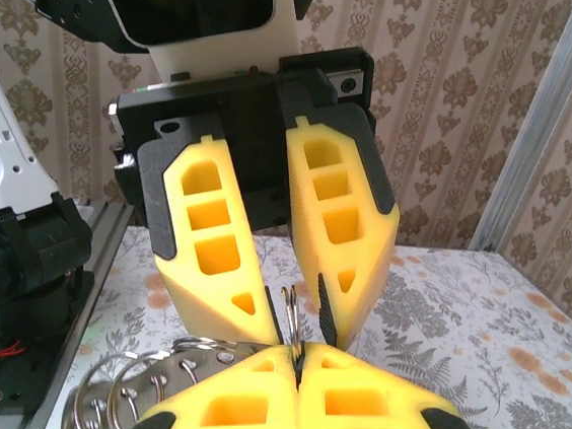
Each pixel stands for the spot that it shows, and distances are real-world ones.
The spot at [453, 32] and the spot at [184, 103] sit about 66.8 cm from each other.
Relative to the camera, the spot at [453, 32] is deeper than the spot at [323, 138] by 53.3 cm.
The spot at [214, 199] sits 11.2 cm from the camera.
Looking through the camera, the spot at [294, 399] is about 6.6 cm away.
